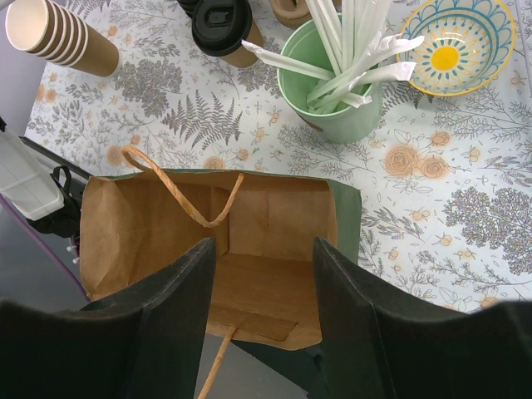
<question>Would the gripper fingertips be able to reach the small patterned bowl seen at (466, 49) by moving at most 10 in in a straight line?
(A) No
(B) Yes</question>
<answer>(A)</answer>
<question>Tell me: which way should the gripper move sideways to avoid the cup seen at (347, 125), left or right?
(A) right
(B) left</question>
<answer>(B)</answer>
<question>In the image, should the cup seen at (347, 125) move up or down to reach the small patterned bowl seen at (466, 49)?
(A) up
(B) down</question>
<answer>(A)</answer>
